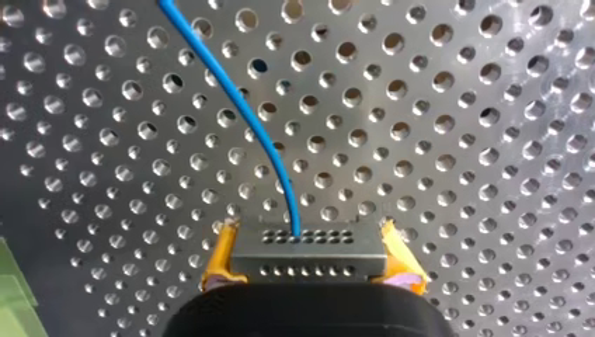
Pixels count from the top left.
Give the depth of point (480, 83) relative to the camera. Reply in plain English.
In camera coordinates, point (480, 83) has a depth of 18.8 centimeters.
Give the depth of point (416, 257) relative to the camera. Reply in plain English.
In camera coordinates, point (416, 257) has a depth of 23.4 centimeters.
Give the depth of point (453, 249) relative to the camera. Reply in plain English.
In camera coordinates, point (453, 249) has a depth of 23.0 centimeters.
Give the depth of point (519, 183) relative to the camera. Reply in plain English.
In camera coordinates, point (519, 183) has a depth of 21.0 centimeters.
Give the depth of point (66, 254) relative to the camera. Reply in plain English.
In camera coordinates, point (66, 254) has a depth of 24.5 centimeters.
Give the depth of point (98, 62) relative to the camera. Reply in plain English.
In camera coordinates, point (98, 62) has a depth of 19.2 centimeters.
